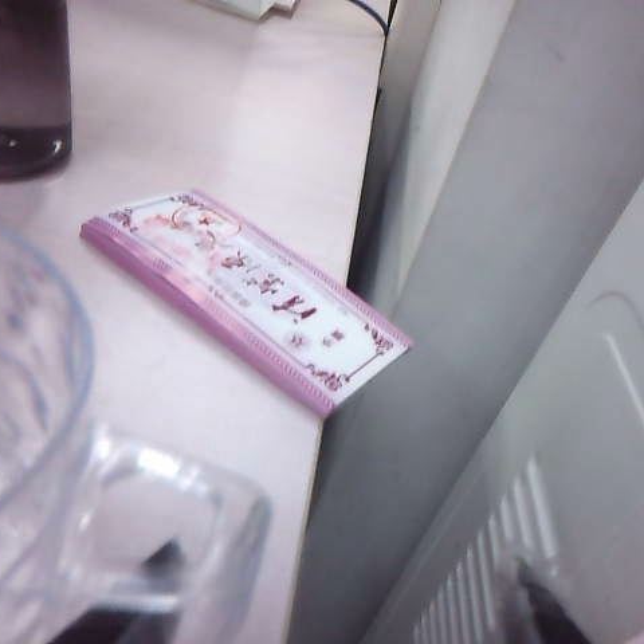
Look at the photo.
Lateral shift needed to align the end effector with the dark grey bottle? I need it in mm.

143 mm to the left

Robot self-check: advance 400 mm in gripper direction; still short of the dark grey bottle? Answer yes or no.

No

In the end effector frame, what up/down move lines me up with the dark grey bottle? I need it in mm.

61 mm up

